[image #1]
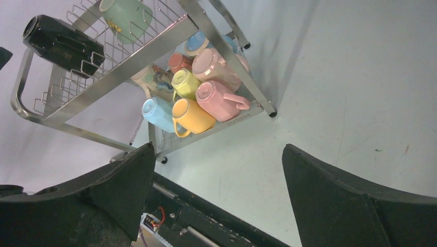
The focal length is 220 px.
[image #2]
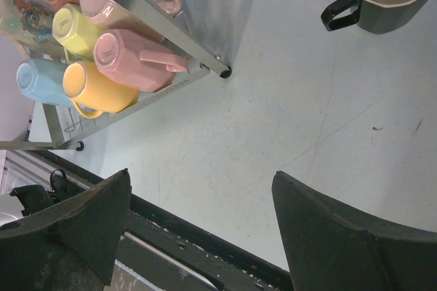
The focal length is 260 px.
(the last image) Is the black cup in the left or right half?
right
